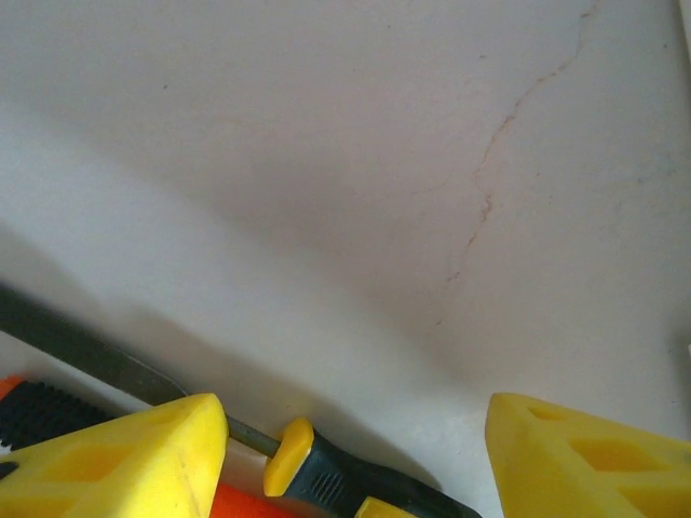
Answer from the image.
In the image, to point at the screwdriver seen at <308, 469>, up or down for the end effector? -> down
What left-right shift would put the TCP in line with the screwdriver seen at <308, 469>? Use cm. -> 1.1 centimeters left
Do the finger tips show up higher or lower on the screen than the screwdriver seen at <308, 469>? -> higher
